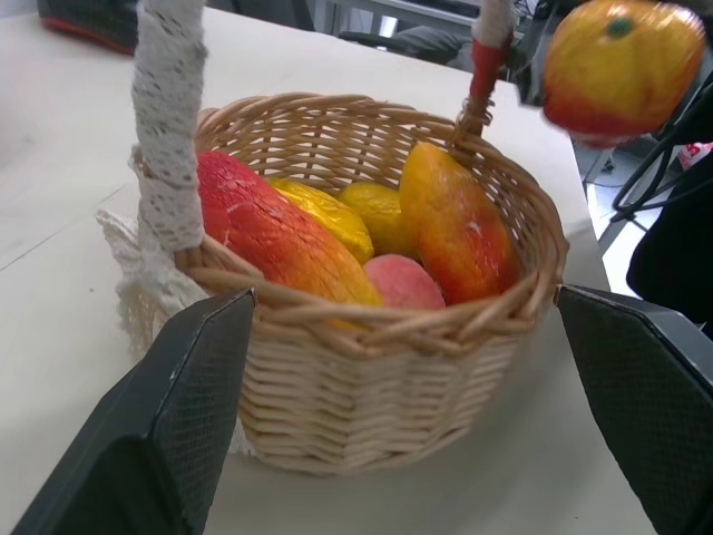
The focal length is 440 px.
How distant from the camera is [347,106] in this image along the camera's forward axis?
0.860ft

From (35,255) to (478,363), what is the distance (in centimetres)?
27.7

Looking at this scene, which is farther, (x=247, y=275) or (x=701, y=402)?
(x=247, y=275)

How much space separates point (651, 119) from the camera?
0.543 ft

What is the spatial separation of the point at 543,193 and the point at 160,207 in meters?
0.17

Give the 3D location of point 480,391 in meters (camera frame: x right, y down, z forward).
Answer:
(0.046, 0.045, 0.161)

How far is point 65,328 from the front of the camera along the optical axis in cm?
23.3

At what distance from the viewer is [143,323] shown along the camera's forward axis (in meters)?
0.15

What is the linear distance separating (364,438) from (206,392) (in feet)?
0.31

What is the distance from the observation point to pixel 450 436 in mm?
177

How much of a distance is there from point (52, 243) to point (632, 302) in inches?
12.66

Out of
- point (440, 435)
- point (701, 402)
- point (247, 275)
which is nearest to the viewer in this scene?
point (701, 402)

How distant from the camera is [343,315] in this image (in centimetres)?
11.6

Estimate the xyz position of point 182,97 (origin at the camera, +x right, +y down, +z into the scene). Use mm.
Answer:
(-37, -37, 93)

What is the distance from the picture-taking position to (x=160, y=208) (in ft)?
0.35

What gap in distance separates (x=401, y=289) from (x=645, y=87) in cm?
12.0

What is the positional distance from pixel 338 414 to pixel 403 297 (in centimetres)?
6.8

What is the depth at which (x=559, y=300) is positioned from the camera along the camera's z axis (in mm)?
106

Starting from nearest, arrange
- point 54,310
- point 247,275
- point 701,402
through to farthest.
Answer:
point 701,402 < point 247,275 < point 54,310

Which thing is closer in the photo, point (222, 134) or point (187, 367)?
point (187, 367)

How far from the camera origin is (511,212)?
0.24m

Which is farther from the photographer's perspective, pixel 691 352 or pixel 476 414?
pixel 476 414

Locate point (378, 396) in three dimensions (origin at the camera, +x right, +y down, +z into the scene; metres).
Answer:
(0.007, 0.039, 0.136)
